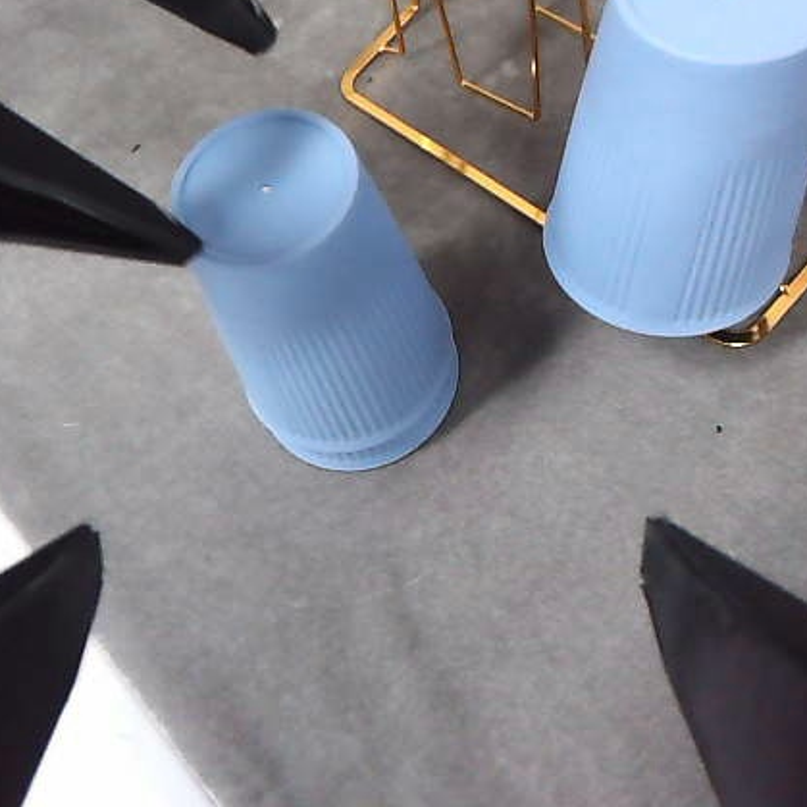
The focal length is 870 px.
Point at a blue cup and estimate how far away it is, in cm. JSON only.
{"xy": [332, 320], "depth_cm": 26.0}
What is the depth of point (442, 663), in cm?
29.9
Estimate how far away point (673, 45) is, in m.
0.20
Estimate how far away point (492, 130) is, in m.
0.40
